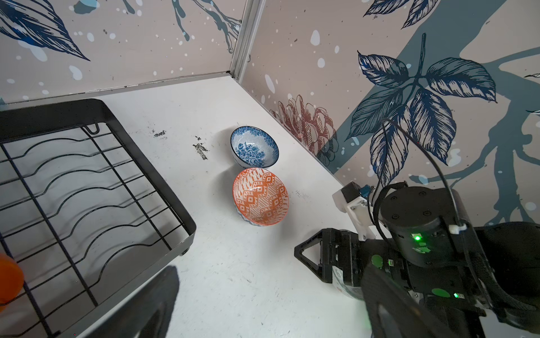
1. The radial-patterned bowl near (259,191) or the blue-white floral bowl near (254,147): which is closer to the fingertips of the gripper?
The radial-patterned bowl.
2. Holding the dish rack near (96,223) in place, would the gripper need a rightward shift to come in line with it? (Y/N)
N.
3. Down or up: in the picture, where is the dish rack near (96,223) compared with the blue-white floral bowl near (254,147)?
Down.
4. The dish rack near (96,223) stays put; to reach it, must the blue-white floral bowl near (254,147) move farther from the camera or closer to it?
Closer.
